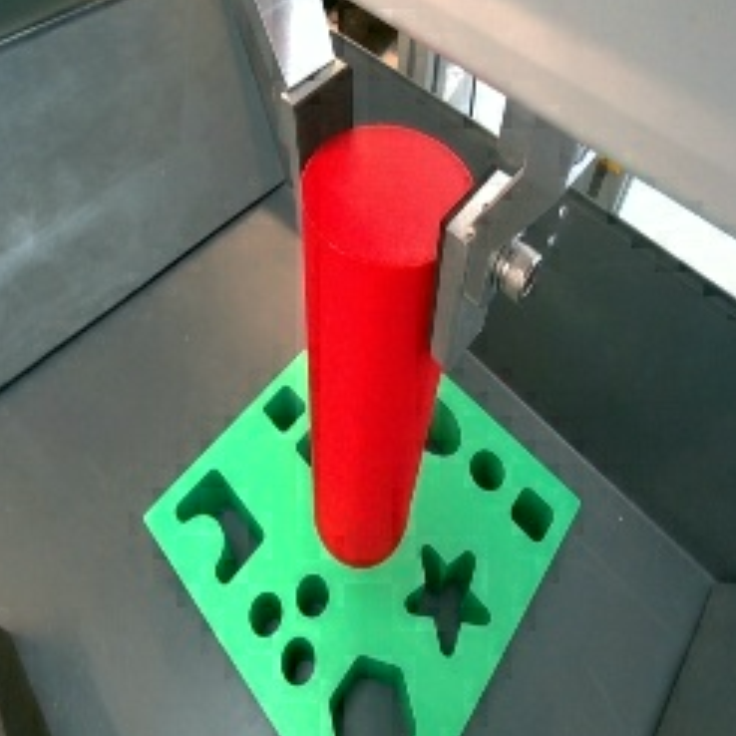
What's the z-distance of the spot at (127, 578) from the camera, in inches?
About 14.1 inches.
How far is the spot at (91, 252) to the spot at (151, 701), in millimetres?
About 327 millimetres.
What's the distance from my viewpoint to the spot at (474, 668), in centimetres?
About 29.3 centimetres.
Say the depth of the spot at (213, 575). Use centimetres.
About 31.3 centimetres.
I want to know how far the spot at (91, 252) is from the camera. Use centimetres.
About 46.5 centimetres.
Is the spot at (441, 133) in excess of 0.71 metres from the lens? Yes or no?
No.
